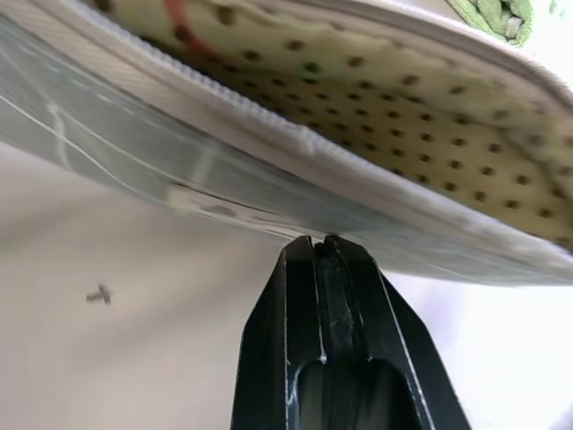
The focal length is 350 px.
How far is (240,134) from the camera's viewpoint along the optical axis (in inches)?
2.37

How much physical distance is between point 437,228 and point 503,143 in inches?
0.86

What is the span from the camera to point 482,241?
6.9 centimetres

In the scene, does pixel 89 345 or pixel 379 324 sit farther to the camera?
pixel 89 345

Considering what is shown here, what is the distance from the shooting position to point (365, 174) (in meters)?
0.06

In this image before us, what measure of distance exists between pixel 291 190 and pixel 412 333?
0.114 ft

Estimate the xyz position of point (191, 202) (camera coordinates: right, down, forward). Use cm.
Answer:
(-2.9, -0.4, 11.4)

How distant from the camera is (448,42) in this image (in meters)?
0.06

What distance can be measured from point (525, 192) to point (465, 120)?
2.1 cm

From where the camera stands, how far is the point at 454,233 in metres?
0.07

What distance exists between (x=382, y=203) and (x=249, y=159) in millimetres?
27

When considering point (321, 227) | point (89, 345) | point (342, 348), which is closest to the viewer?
point (342, 348)

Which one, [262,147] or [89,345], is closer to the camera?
[262,147]

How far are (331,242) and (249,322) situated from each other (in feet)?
0.09

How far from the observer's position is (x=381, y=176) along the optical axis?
0.198 feet

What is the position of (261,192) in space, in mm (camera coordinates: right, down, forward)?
(-5, -5, 78)

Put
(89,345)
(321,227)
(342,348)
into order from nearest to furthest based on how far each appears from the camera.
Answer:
(342,348)
(321,227)
(89,345)

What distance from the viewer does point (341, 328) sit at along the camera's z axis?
6.3 cm

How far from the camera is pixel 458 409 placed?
54 mm

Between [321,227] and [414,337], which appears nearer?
[414,337]

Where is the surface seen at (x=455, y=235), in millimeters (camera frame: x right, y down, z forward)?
(34, 4, 70)

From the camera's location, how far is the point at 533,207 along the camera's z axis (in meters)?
0.07

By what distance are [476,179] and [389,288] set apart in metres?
0.03
